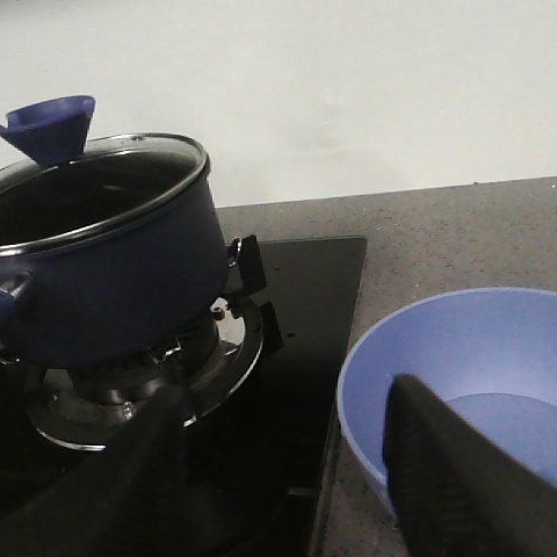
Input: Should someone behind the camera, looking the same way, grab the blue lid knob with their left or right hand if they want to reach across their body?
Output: Right.
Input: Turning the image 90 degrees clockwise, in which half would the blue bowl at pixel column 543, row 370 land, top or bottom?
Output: Bottom.
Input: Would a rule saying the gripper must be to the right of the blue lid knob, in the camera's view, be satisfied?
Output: Yes.
